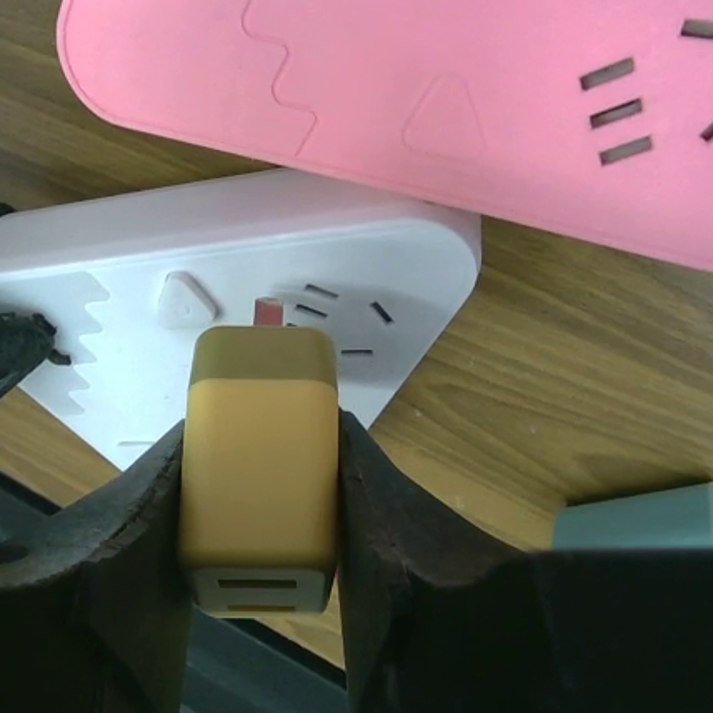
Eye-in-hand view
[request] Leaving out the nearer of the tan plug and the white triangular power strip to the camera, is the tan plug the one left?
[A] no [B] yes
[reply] A
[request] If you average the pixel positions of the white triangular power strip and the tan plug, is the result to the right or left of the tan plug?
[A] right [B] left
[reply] B
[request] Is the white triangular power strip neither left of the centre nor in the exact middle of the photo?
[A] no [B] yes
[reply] A
